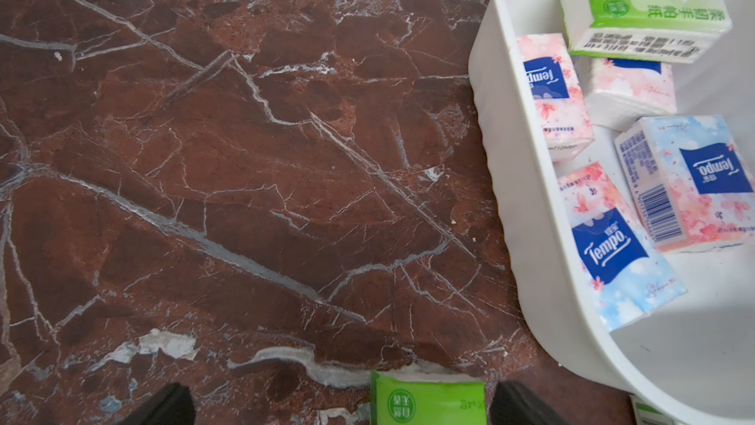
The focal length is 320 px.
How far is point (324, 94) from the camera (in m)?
0.225
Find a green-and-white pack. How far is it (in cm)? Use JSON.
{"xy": [642, 9], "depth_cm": 17.5}
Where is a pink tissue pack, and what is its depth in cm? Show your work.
Position in the image: (551, 76)
Opposite edges: (539, 34), (575, 155)
Size in the image = √((575 - 539)² + (155 - 34)²) = 126 px
Physical size ≈ 7.7 cm
Depth = focal length · physical size / size in the image = 320 · 7.7 / 126 = 19.6 cm
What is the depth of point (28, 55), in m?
0.229
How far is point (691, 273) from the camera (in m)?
0.189
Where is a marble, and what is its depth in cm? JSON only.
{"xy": [190, 182], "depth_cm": 20.2}
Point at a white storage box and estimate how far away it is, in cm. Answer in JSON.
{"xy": [705, 358], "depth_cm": 17.0}
